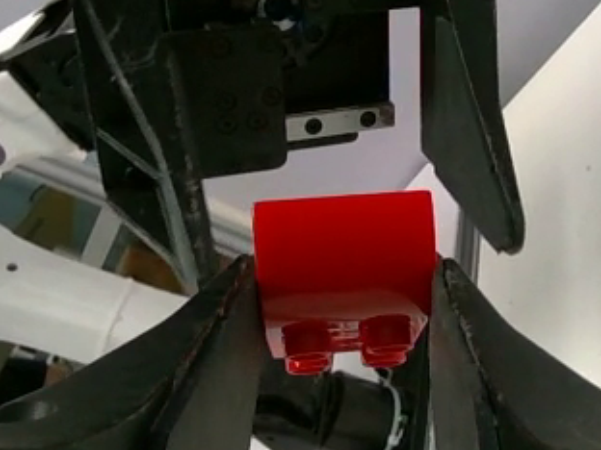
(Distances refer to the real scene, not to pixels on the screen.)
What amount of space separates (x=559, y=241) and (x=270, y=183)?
439 mm

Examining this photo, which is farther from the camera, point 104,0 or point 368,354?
point 104,0

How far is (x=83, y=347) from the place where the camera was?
1.714 feet

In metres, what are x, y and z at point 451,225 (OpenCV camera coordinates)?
(0.133, 0.001, 0.653)

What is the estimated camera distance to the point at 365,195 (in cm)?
13.5

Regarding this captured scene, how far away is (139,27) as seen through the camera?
204 mm

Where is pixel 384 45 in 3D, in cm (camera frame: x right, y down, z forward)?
(3.0, -6.4, 26.2)

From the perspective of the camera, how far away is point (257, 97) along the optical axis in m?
0.245

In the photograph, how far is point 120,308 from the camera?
1.721 feet

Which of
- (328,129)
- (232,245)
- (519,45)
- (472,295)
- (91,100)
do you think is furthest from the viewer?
(232,245)

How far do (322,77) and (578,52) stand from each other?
1.194 ft

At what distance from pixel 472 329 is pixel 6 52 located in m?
0.315

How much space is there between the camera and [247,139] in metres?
0.250

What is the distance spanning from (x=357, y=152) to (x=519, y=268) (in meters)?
0.315

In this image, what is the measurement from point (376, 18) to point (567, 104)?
0.332 m

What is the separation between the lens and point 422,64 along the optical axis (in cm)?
23.6

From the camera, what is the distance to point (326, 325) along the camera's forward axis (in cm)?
14.3

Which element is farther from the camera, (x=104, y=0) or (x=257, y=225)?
(x=104, y=0)

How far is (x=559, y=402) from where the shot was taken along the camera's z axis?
77mm

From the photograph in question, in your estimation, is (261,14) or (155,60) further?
(261,14)

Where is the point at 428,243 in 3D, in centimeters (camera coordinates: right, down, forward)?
(2.3, 0.3, 13.1)

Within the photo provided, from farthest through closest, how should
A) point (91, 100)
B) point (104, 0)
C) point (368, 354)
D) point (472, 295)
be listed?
1. point (91, 100)
2. point (104, 0)
3. point (368, 354)
4. point (472, 295)

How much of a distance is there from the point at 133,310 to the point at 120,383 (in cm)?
45.2
